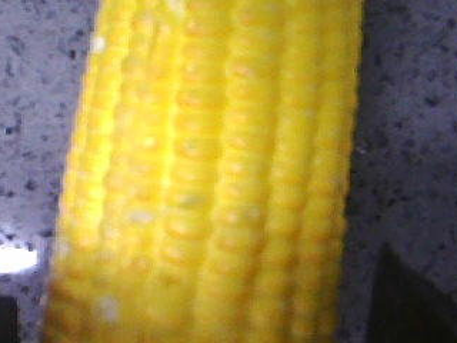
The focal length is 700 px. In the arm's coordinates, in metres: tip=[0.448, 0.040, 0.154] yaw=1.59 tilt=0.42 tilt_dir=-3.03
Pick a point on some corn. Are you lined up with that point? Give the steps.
Corn: at (190, 323)
Going straight down, the gripper lands at: (193, 325)
Gap right in the picture ≈ 0.000 m
Gap up in the picture ≈ 0.002 m
Picture right, in the arm's axes = (cos(yaw), sin(yaw)) = (cos(1.59), sin(1.59)) = (-0.019, 1.000)
Picture up, in the arm's axes = (-sin(yaw), cos(yaw)) = (-1.000, -0.019)
Move = gap right × picture right + gap up × picture up = 0.000 × (-0.019, 1.000) + 0.002 × (-1.000, -0.019) = (-0.002, 0.000) m
Goal = tip + move = (0.448, 0.040) + (-0.002, 0.000) = (0.446, 0.040) m
Distance to move = √((-0.002)² + 0.000²) = 0.002 m
Lined up (within 0.02 m)? 0.002 < 0.02, so yes
